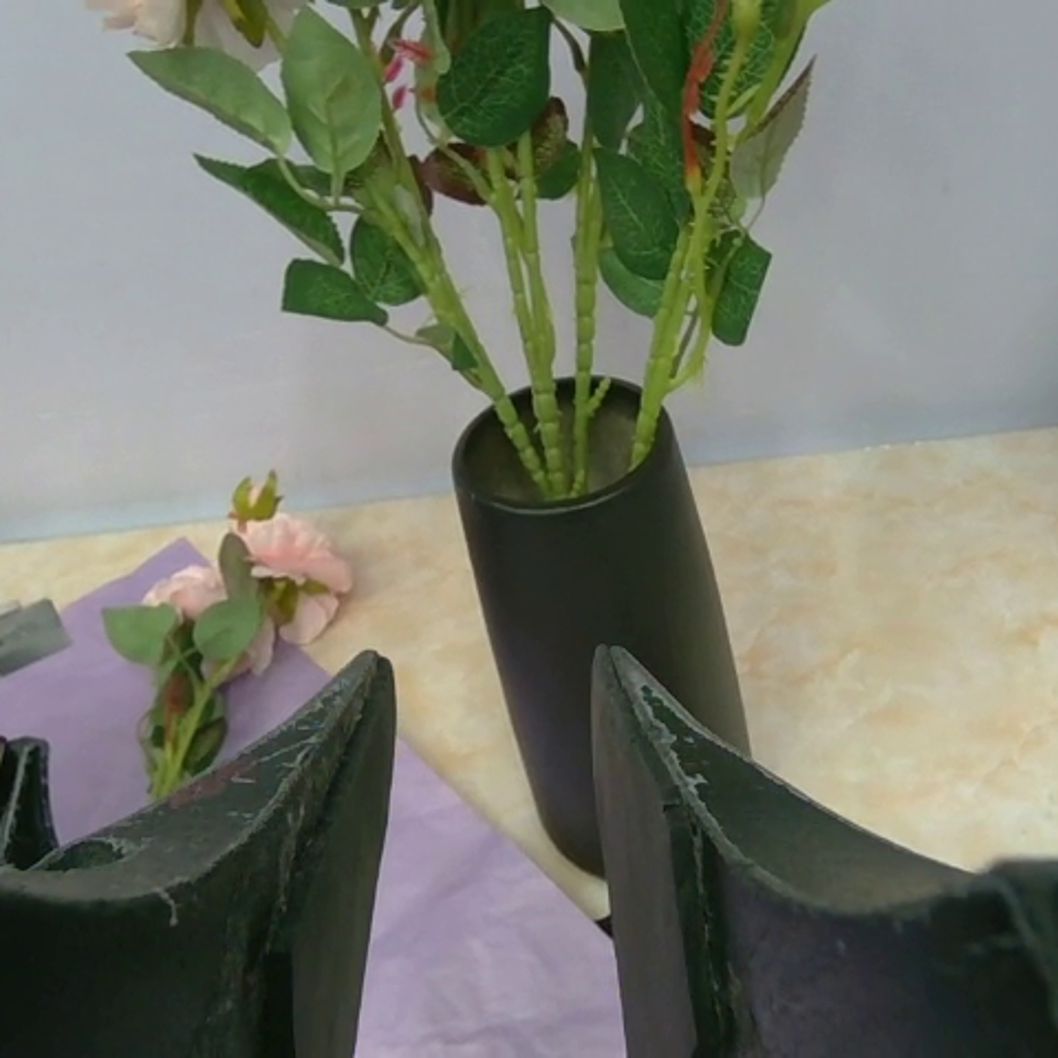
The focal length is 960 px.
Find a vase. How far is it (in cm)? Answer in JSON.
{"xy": [591, 563], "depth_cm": 29.1}
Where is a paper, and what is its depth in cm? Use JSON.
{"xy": [488, 986], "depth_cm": 39.2}
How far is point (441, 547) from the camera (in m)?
0.606
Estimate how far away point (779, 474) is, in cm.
58.8
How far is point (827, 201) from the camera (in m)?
0.508
